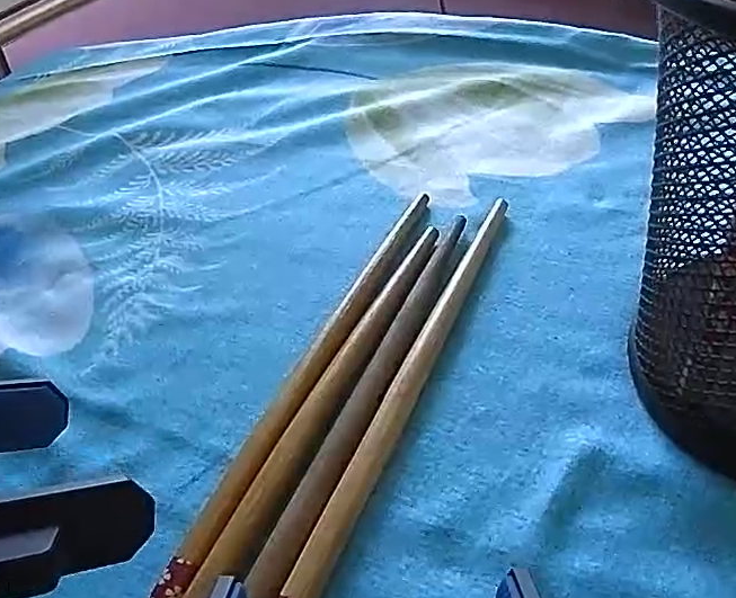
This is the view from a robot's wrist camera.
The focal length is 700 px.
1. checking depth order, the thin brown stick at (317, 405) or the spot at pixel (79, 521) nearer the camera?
spot at pixel (79, 521)
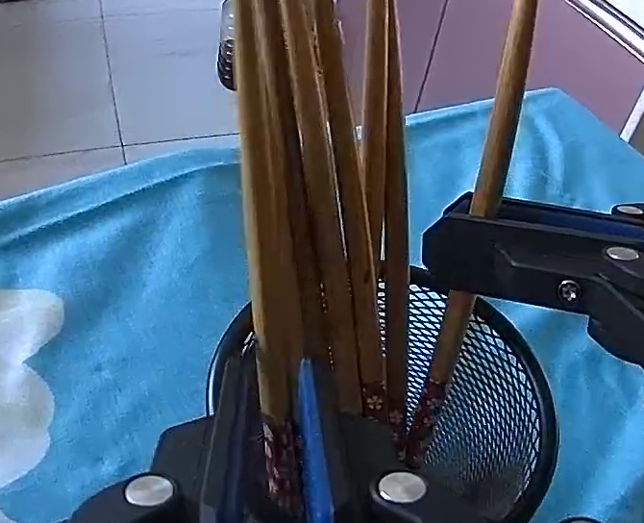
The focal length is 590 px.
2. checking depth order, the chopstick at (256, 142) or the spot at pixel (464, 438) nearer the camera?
chopstick at (256, 142)
